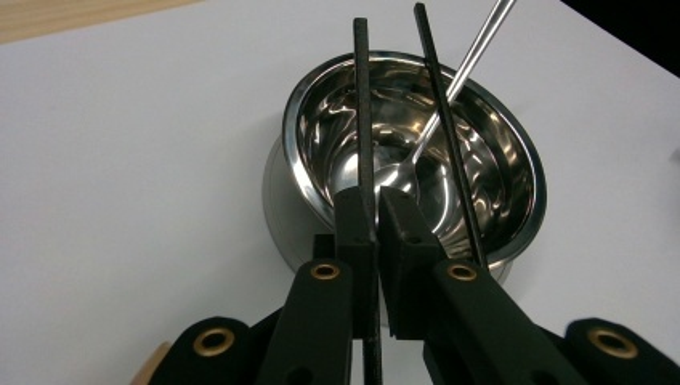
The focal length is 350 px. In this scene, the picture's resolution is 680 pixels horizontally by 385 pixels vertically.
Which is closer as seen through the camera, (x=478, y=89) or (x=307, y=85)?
(x=307, y=85)

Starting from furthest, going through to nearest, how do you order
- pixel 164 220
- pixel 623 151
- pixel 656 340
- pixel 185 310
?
pixel 623 151 > pixel 656 340 > pixel 164 220 > pixel 185 310

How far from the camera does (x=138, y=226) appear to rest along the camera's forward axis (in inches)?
6.91

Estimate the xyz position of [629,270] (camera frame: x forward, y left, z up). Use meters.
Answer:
(0.227, -0.190, -0.051)

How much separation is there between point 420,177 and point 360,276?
0.14 meters

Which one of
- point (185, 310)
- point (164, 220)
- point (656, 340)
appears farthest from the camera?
point (656, 340)

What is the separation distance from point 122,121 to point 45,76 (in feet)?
0.19

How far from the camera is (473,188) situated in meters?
0.20

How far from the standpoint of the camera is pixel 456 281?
0.227 ft

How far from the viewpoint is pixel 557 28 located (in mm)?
382

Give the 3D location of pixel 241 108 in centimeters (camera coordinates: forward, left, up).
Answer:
(23.0, 6.6, 5.6)

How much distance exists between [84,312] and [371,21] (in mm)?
298

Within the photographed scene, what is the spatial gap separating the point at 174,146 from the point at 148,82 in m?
0.06

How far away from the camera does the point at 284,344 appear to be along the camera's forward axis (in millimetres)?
53

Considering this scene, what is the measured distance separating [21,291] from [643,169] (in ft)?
1.37

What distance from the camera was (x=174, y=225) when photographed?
7.08 inches

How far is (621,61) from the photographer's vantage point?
371mm

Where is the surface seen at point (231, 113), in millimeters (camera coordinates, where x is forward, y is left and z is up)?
(227, 71, 52)

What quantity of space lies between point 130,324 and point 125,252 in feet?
0.12

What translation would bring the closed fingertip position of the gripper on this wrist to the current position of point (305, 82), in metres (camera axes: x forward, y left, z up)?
(0.067, 0.028, 0.065)

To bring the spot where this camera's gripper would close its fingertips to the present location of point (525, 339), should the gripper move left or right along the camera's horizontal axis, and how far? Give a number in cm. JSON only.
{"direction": "right", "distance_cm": 1.9}

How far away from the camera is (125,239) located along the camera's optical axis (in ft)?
0.56

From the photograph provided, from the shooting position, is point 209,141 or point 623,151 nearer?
point 209,141

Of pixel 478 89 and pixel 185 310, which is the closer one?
pixel 185 310

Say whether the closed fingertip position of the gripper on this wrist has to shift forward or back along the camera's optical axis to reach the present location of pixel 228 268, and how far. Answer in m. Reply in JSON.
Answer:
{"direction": "forward", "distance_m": 0.060}

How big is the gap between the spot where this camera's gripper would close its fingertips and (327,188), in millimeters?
86

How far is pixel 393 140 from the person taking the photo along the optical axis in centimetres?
22.5
